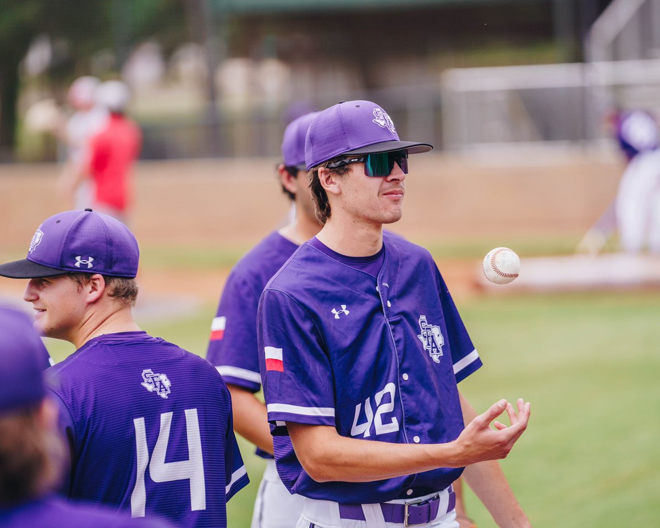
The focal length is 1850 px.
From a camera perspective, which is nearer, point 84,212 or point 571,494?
point 84,212

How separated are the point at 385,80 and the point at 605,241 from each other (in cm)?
2492

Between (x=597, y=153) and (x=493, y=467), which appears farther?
(x=597, y=153)

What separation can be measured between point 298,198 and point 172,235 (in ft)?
104

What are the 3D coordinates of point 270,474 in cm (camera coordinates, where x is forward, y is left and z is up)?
(732, 23, -83)

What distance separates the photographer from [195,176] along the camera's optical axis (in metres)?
39.0

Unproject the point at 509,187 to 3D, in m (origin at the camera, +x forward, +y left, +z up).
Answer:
(37.22, -3.62, 1.55)

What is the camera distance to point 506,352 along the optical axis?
1892 cm

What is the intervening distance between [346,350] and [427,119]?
33.9m

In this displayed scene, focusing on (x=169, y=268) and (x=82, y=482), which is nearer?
(x=82, y=482)

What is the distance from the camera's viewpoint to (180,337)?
20.0 meters

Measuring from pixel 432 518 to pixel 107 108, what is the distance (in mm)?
17489

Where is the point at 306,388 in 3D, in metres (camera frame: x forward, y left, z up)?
(5.11, 0.07, -0.34)

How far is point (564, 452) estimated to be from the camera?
13.0m

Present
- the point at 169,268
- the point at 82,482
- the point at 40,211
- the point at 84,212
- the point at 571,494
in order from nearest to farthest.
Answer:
the point at 82,482 → the point at 84,212 → the point at 571,494 → the point at 169,268 → the point at 40,211

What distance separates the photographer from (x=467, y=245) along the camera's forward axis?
34.3m

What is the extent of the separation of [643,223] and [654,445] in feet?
52.3

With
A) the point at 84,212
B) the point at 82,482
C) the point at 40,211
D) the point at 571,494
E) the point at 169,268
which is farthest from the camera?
the point at 40,211

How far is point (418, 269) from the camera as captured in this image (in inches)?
229

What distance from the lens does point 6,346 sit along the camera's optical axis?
9.92 ft

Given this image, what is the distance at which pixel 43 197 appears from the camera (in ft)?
129

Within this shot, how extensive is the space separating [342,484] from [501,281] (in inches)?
56.4

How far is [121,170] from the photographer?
887 inches
